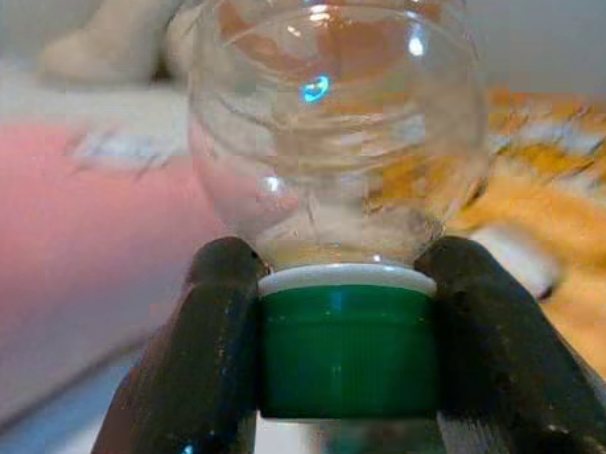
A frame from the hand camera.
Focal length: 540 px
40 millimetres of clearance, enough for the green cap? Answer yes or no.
Yes.
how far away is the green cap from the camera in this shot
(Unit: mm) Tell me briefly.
Estimated at 73 millimetres.
